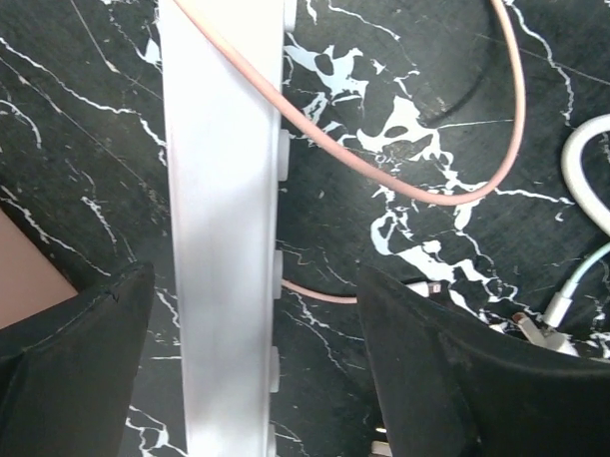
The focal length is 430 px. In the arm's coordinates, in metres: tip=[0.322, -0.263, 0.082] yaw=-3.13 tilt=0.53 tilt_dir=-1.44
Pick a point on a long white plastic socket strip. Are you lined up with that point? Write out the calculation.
Long white plastic socket strip: pixel (224, 228)
Going straight down, the gripper lands at: (252, 272)
Offset right in the picture ≈ -0.006 m
Offset up in the picture ≈ 0.024 m
Picture right, in the arm's axes = (cos(yaw), sin(yaw)) = (cos(-3.13), sin(-3.13)) = (-1.000, -0.012)
Picture up, in the arm's axes = (-sin(yaw), cos(yaw)) = (0.012, -1.000)
Move = offset right × picture right + offset up × picture up = -0.006 × (-1.000, -0.012) + 0.024 × (0.012, -1.000) = (0.006, -0.024) m
New position = tip + move = (0.322, -0.263) + (0.006, -0.024) = (0.328, -0.287) m
Length of the move = √(0.006² + (-0.024)²) = 0.025 m
Lined up (within 0.02 m)? 0.025 ≥ 0.02, so no
